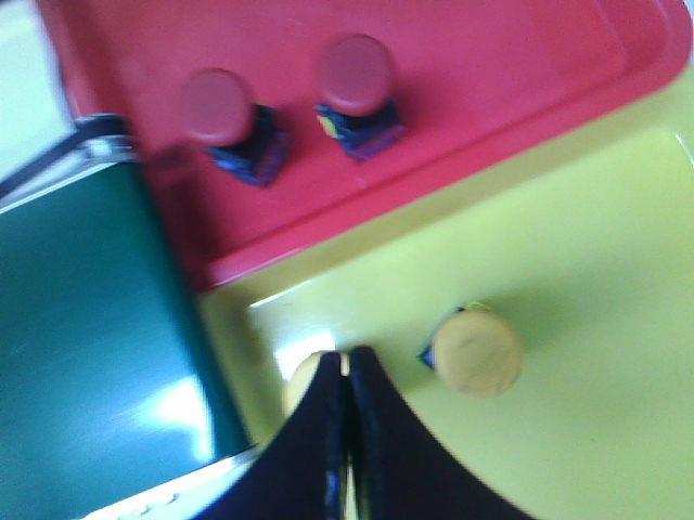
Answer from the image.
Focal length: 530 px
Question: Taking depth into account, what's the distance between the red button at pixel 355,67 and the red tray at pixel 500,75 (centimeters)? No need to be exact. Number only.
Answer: 12

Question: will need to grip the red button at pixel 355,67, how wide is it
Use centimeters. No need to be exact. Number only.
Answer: 3

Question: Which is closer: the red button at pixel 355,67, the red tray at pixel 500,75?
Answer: red button

